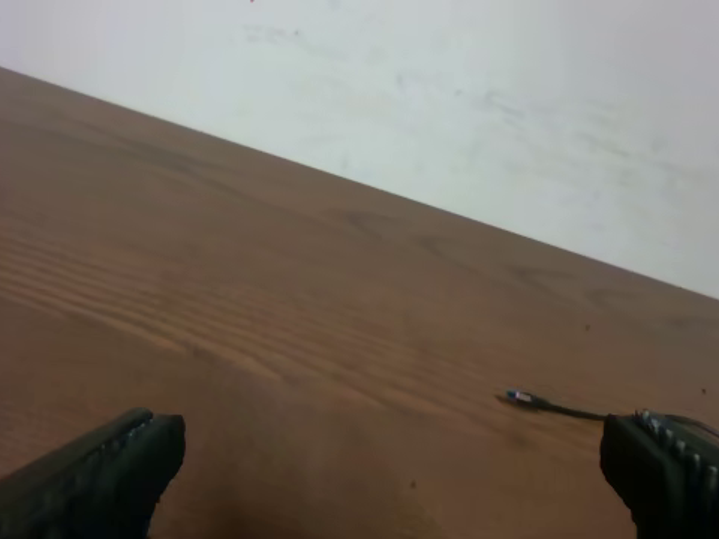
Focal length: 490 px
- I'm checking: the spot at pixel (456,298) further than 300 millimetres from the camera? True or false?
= true
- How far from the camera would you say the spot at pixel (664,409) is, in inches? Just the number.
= 15.4
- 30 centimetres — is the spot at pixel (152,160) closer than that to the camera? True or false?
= false
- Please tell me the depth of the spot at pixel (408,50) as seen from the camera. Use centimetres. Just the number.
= 52.3
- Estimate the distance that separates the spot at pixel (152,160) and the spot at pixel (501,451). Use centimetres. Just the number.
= 44.0
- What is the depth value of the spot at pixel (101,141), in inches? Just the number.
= 20.9
